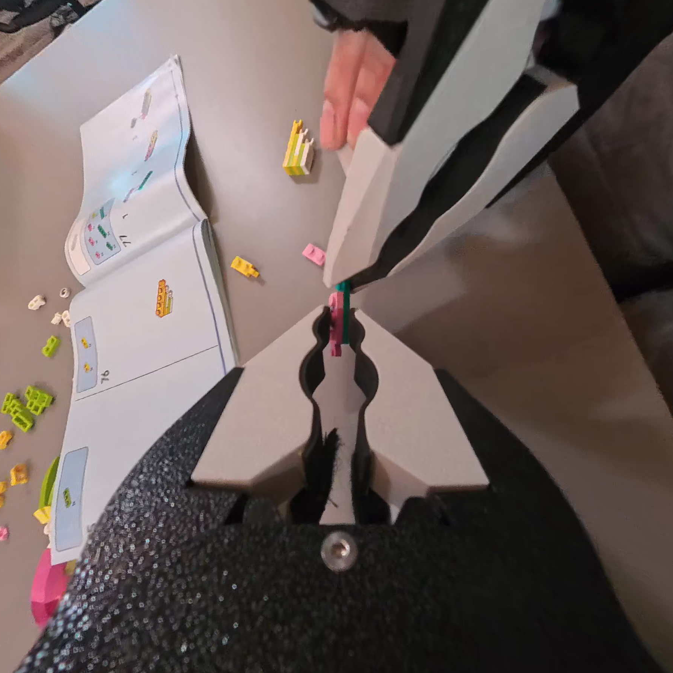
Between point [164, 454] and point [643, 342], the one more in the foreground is point [164, 454].
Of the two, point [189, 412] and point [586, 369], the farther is point [586, 369].
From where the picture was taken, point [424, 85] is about 0.07 metres away.
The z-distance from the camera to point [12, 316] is 0.28 metres.
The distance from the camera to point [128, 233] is 0.23 metres.
